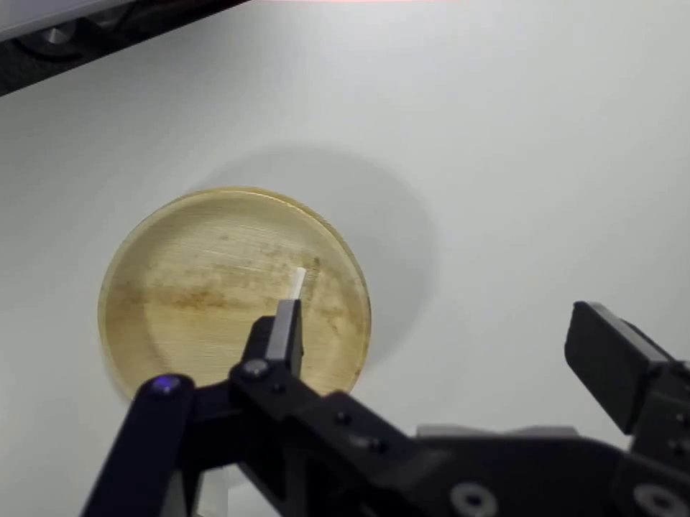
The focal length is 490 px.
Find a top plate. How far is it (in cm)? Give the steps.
Pixel: (203, 264)
Edges: (101, 294), (366, 289)
Size in pixels = sqrt((366 - 101)**2 + (294 - 289)**2) = 265 px
Physical size ~ 23.8 cm
Distance = focal length * physical size / size in pixels = 490 * 23.8 / 265 = 44.0 cm
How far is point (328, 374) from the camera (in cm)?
47.8
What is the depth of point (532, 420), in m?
0.558
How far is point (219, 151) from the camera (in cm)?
46.4
